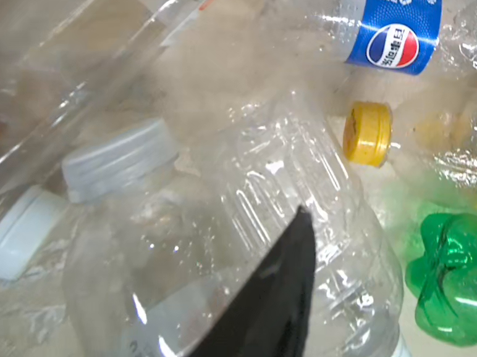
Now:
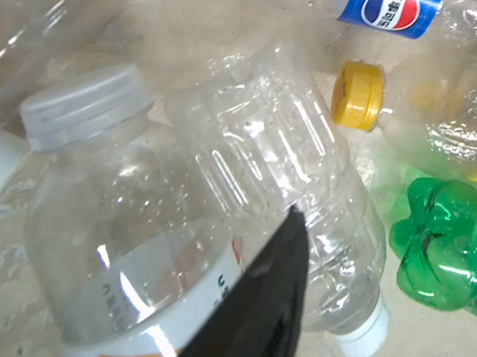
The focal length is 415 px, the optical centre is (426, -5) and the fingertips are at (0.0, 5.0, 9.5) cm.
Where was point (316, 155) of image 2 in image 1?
[332, 190]
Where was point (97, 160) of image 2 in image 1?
[131, 208]
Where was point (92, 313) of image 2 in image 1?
out of view
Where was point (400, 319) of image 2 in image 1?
out of view
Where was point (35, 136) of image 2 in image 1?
[75, 189]
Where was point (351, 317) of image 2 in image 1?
[372, 356]
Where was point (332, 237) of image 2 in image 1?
[350, 271]
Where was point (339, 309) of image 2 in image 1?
[360, 347]
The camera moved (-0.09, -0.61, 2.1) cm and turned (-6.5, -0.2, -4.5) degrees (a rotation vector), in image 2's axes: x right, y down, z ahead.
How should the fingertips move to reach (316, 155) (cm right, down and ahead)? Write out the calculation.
Same point in image 1: (332, 190)
Lens distortion: small, but non-square pixels can throw off triangulation
Depth ≈ 18.8 cm
Right of the camera ≈ -4.9 cm
Down from the camera ≈ 6.8 cm
Offset = (right, down, depth) - fingertips = (-4.9, 6.8, 18.8) - (0.0, 5.0, 9.5) = (-4.9, 1.8, 9.3) cm
Between the fingers? no
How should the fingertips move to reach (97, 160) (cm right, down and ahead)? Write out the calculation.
Same point in image 1: (131, 208)
Lens distortion: small
With the camera's turn undone = (131, 208) rotated by (6.5, 0.2, 4.5) degrees = (133, 129)
Disparity in x = 133 - 97 = 36 px
Pixels from centre = 133 - 426 = -293 px
Depth = (focal length × move right - pixels from centre × move ahead) / disparity = (415 × (-0.09) - (-293) × 2.1) / 36 = (-37.35 - (-615.3)) / 36 = 577.95 / 36 = 16.1 cm
Right of the camera ≈ -12.7 cm
Down from the camera ≈ 6.0 cm
Offset = (right, down, depth) - fingertips = (-12.7, 6.0, 16.1) - (0.0, 5.0, 9.5) = (-12.7, 1.0, 6.6) cm
Between the fingers? no
